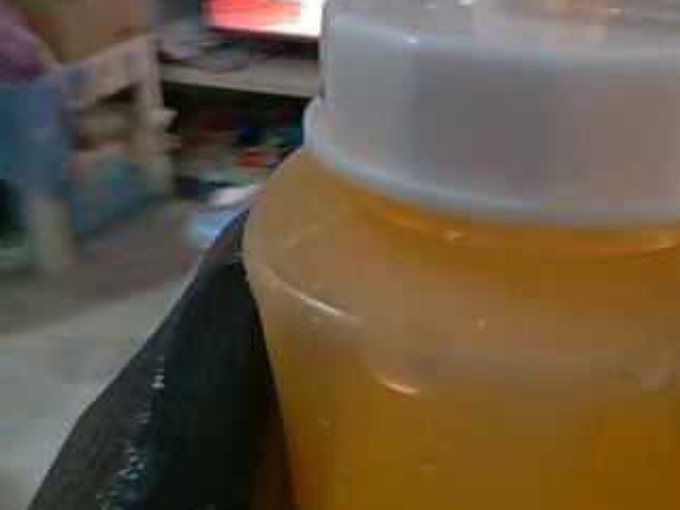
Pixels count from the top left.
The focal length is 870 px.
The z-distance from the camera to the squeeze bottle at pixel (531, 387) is 0.06 m.
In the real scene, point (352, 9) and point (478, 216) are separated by 0.02 m, point to point.
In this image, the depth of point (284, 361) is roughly 0.06 m.
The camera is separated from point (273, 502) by 0.07 m.
